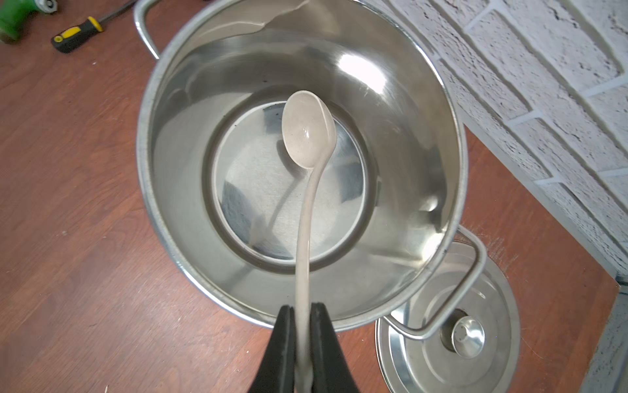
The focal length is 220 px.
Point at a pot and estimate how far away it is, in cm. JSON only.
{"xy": [223, 182], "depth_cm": 31.1}
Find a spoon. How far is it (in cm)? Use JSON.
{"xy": [308, 128], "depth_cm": 26.0}
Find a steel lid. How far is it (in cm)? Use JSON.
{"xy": [465, 359], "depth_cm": 33.9}
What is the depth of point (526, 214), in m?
0.414
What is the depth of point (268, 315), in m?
0.154
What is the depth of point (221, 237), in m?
0.295
